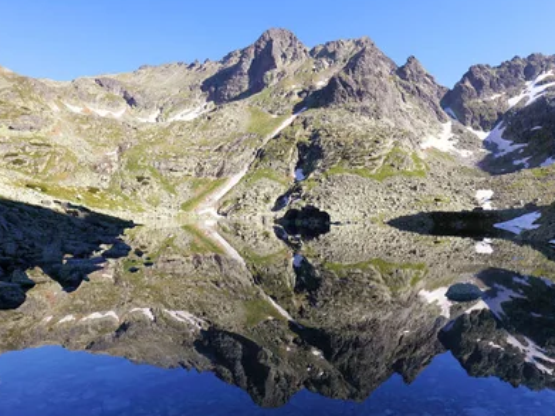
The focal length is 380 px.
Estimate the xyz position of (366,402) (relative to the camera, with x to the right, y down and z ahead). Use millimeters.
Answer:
(3849, 8256, 15810)

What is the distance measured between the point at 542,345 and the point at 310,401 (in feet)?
44.6

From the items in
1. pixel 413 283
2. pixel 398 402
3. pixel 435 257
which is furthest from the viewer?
pixel 435 257

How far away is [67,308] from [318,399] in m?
24.4

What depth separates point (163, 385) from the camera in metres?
18.8

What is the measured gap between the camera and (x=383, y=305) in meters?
30.9

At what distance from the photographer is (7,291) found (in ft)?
109

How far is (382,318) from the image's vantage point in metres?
27.5

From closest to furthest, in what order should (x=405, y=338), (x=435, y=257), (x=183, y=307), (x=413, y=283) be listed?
(x=405, y=338) < (x=183, y=307) < (x=413, y=283) < (x=435, y=257)

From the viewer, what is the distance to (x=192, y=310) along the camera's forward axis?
103 ft

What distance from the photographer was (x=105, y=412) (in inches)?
663

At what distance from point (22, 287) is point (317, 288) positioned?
26609 millimetres

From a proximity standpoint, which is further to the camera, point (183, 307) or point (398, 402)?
point (183, 307)

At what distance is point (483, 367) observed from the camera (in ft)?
59.2

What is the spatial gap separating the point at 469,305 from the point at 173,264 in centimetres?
3891

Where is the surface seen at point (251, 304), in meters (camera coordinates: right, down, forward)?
(-2.00, 8.42, 33.70)

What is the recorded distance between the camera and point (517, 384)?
15987mm

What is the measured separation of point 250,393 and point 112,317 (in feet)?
55.0

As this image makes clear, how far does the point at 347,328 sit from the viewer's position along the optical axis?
26114mm

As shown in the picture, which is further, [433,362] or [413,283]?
[413,283]

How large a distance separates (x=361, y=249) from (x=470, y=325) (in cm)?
4403

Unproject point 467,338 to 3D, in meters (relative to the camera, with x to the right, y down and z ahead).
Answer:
(11.52, 7.92, 21.78)

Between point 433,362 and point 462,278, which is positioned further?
point 462,278
